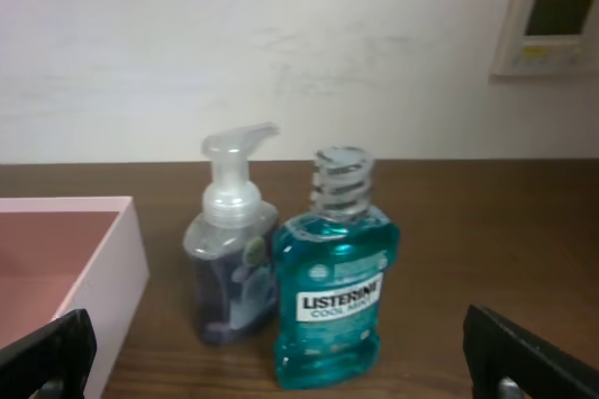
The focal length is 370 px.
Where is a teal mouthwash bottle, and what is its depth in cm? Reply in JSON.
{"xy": [334, 274], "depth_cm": 20.7}
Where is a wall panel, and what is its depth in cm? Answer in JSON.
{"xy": [559, 35], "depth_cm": 51.3}
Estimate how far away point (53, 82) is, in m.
0.57
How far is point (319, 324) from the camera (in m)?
0.23
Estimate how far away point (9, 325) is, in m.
0.32
